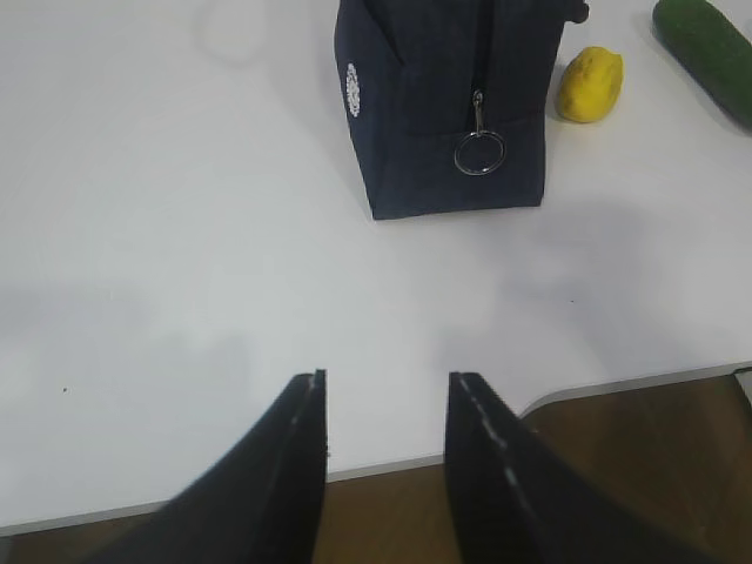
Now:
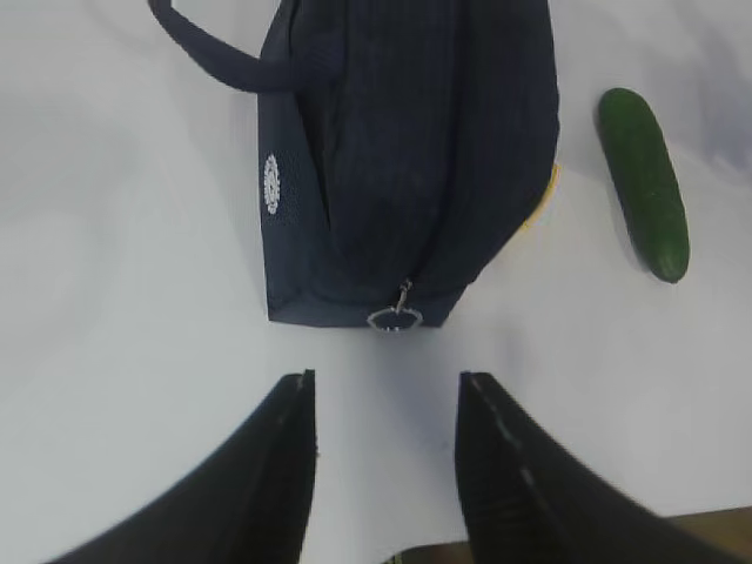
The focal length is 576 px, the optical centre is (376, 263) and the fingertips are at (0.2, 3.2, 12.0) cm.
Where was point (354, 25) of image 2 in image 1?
out of view
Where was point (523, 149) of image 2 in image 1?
out of view
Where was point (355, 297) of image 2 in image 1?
[437, 129]
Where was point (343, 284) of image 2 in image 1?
[422, 114]
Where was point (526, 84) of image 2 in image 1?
out of view
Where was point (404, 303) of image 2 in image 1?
[483, 125]
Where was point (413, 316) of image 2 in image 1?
[496, 141]
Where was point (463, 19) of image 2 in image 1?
out of view
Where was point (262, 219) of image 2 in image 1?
[351, 129]
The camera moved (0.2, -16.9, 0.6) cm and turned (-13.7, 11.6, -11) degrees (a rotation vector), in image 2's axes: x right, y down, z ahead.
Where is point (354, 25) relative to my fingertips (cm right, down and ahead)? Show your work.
Match in image 1: out of view, so can't triangulate
Estimated depth ≈ 21.4 cm
Right of the camera = (x - centre x) · depth / focal length = (354 - 376) · 21.4 / 576 = -0.8 cm
Down from the camera = (y - centre y) · depth / focal length = (25 - 263) · 21.4 / 576 = -8.8 cm
Offset = (right, down, depth) - fingertips = (-0.8, -8.8, 21.4) - (0.2, 3.2, 12.0) = (-1.0, -12.0, 9.4) cm
Between the fingers? no
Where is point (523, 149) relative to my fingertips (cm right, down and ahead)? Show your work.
Match in image 1: out of view, so can't triangulate
Estimated depth ≈ 21.8 cm
Right of the camera = (x - centre x) · depth / focal length = (523 - 376) · 21.8 / 576 = 5.6 cm
Down from the camera = (y - centre y) · depth / focal length = (149 - 263) · 21.8 / 576 = -4.3 cm
Offset = (right, down, depth) - fingertips = (5.6, -4.3, 21.8) - (0.2, 3.2, 12.0) = (5.4, -7.5, 9.8) cm
Between the fingers? no
